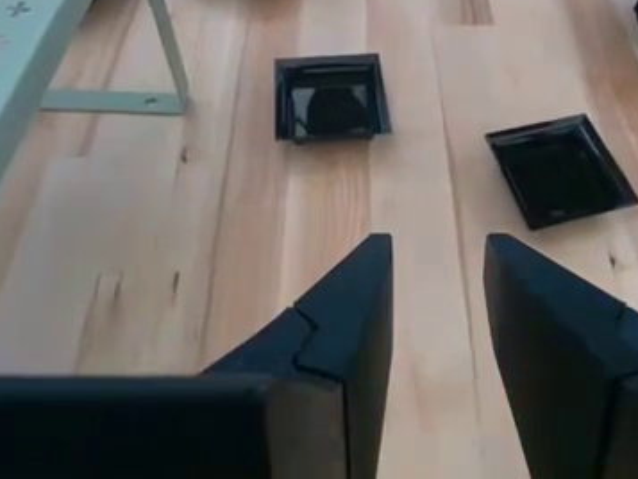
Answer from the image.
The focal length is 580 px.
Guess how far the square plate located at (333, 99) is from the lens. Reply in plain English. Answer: I'd estimate 33.5 cm.
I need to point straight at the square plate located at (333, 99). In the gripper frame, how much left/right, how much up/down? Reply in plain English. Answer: You'd move 4.4 cm left and 2.4 cm down.
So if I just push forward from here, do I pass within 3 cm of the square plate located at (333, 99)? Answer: no
